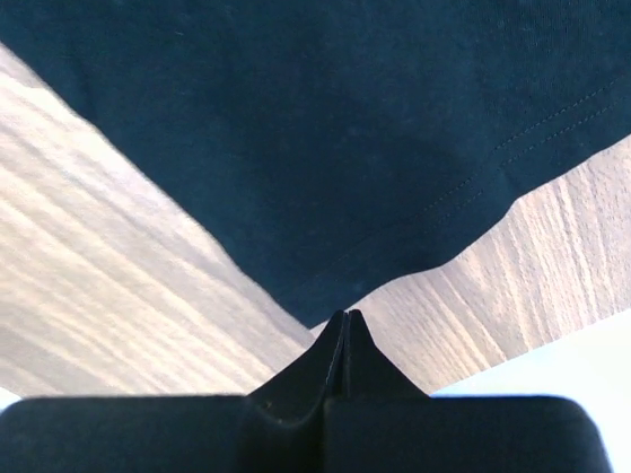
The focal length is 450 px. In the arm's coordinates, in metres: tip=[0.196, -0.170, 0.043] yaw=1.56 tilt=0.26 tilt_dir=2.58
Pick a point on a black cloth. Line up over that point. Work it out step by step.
Black cloth: pixel (347, 131)
Where the gripper would land: (340, 270)
Offset right in the picture ≈ 0.004 m
Offset up in the picture ≈ 0.054 m
Picture right, in the arm's axes = (cos(yaw), sin(yaw)) = (cos(1.56), sin(1.56)) = (0.011, 1.000)
Picture up, in the arm's axes = (-sin(yaw), cos(yaw)) = (-1.000, 0.011)
Move = offset right * picture right + offset up * picture up = 0.004 * (0.011, 1.000) + 0.054 * (-1.000, 0.011) = (-0.054, 0.005) m
Goal = tip + move = (0.196, -0.170) + (-0.054, 0.005) = (0.142, -0.165) m
Length of the move = sqrt((-0.054)^2 + 0.005^2) = 0.054 m
Already lined up (within 0.02 m)? 0.054 >= 0.02, so no
